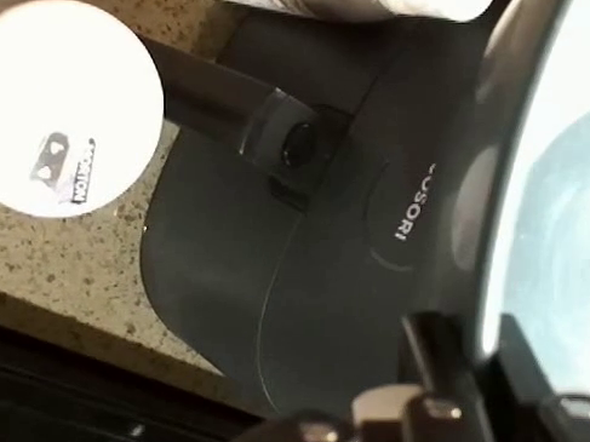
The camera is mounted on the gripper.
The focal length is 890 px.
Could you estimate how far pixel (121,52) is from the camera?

approximately 359 mm

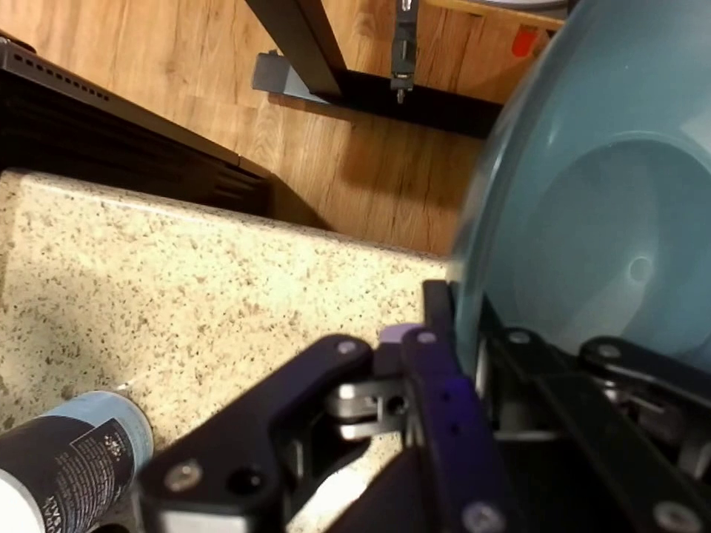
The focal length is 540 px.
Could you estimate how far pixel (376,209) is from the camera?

approximately 1237 mm

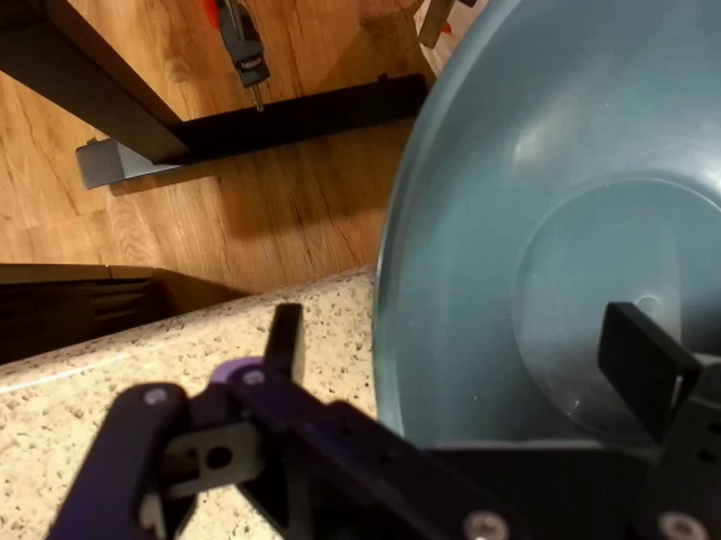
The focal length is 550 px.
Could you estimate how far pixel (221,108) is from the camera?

approximately 1081 mm

